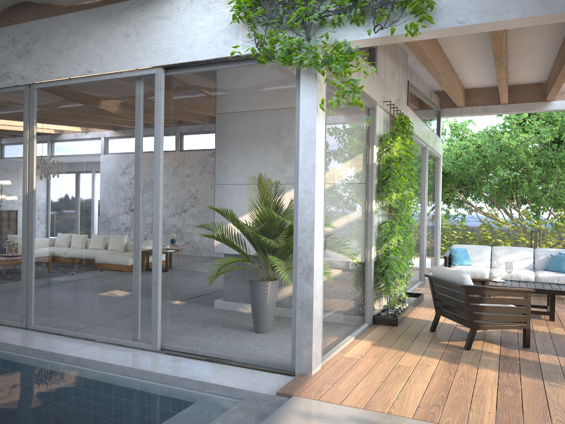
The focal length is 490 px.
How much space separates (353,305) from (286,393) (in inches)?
72.0

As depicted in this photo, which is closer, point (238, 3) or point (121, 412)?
point (121, 412)

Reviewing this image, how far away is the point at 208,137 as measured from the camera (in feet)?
15.0

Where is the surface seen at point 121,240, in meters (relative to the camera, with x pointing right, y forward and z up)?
(-1.61, 4.90, -0.28)

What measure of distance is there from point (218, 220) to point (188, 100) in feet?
3.89

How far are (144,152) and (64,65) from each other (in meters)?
1.44

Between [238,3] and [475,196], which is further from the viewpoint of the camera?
[475,196]

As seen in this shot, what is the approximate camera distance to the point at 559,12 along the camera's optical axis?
327cm

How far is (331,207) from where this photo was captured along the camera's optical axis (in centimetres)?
457

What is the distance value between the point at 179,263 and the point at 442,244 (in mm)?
12089

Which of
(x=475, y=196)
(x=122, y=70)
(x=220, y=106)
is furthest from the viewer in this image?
(x=475, y=196)

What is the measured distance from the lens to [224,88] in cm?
449

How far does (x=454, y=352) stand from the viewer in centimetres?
475

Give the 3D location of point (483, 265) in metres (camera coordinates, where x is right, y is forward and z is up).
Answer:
(3.55, 8.66, -0.94)

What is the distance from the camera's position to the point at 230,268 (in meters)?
4.47

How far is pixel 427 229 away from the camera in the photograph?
9.90 meters

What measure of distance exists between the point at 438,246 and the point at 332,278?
7.24 metres

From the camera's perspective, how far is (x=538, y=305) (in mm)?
6681

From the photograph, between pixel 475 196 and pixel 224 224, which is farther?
pixel 475 196

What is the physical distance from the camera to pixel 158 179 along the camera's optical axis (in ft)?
15.4

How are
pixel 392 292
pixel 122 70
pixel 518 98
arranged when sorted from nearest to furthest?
pixel 122 70, pixel 392 292, pixel 518 98

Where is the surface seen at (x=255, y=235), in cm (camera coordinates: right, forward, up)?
(-24, 436, -21)

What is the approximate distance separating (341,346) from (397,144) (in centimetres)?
247
